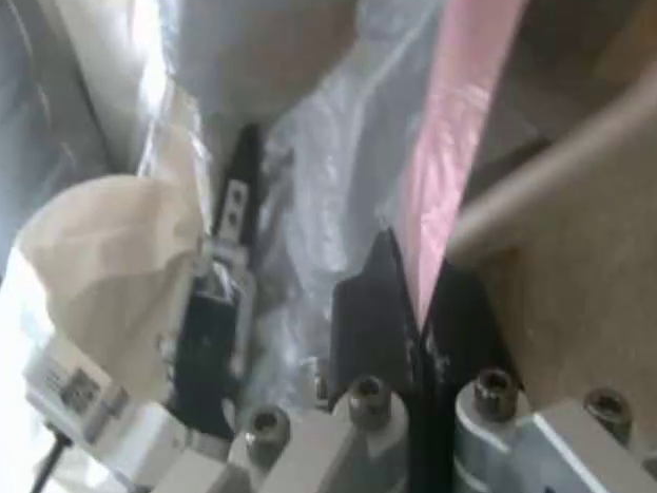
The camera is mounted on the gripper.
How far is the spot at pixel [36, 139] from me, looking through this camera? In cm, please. Roughly 65.9 centimeters from the viewpoint.
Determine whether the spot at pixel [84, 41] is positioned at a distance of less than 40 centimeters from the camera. no
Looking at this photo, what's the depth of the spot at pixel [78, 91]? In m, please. 0.730 meters or so.
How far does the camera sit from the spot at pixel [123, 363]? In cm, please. 49.3 centimeters.
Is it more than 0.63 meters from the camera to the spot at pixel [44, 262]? no
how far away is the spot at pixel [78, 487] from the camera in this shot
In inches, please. It's about 16.7 inches away.
